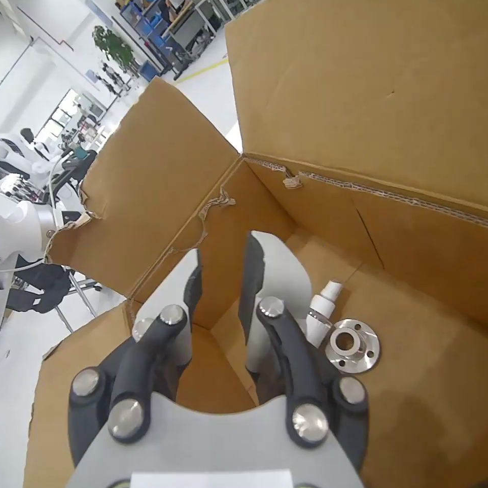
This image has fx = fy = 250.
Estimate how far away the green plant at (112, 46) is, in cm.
438.0
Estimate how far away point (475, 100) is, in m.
0.088
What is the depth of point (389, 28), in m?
0.103
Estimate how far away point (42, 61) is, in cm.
505.8
